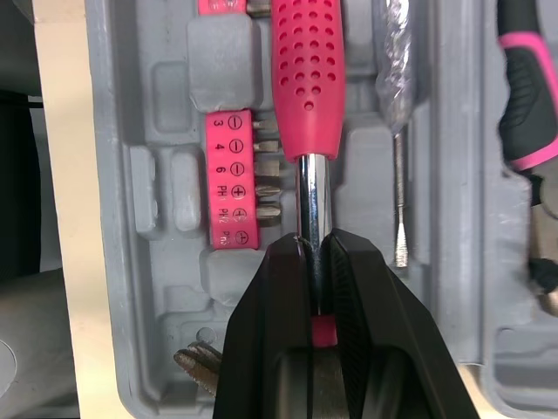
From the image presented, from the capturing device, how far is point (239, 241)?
4.51 inches

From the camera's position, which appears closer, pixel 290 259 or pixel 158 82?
pixel 290 259

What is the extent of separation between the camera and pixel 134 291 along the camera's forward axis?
0.116m

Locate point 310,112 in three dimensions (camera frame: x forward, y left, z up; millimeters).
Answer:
(95, -9, 27)

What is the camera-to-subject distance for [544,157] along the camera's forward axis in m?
0.109

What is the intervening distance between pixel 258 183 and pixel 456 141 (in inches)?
2.57

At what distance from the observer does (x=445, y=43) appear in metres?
0.106

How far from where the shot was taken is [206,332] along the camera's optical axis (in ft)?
0.411

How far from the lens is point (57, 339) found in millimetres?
233

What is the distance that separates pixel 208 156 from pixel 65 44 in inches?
3.00

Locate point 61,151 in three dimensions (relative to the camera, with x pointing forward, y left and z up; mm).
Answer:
(132, 85, 23)

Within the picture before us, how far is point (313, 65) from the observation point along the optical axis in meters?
0.094

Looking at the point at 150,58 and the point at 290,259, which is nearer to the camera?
the point at 290,259

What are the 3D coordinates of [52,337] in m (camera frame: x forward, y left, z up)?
(0.231, 0.155, -0.087)

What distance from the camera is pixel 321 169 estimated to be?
97 millimetres

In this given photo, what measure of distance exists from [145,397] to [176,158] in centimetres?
8.5

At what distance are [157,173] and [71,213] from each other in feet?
0.149

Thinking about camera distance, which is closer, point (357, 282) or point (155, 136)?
point (357, 282)

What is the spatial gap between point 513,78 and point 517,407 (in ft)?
0.373

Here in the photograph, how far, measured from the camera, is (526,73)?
0.351 ft

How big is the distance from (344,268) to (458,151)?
0.203 feet
